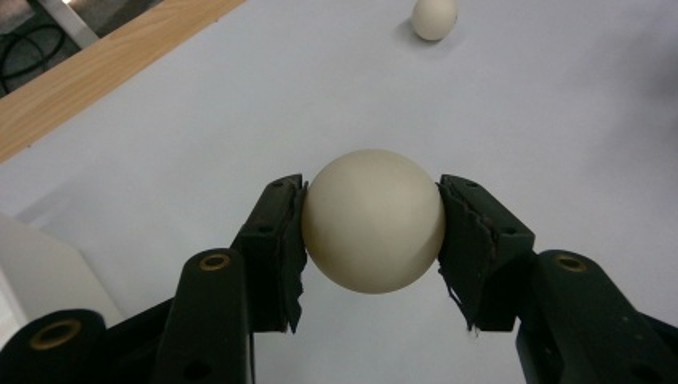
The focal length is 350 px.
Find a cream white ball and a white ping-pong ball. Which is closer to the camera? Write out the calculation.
Cream white ball: pixel (434, 31), depth ~ 30.7 cm
White ping-pong ball: pixel (373, 213), depth ~ 7.4 cm
Comparison: 7.4 < 30.7
Closer to the camera: white ping-pong ball
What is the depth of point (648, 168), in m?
0.267
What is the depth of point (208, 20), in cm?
37.9
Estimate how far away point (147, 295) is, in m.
0.236
